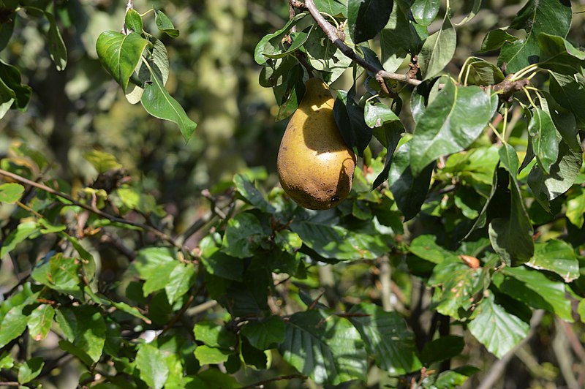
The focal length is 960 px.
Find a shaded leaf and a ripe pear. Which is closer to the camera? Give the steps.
Shaded leaf: at (450, 123), depth ≈ 59.7 cm
Ripe pear: at (314, 153), depth ≈ 72.6 cm
Compare the depths: 59.7 < 72.6
Closer: shaded leaf
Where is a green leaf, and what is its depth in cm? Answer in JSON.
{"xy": [512, 219], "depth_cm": 65.4}
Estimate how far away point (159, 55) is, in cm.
76.0
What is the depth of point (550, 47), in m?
0.647
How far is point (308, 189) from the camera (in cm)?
72.9
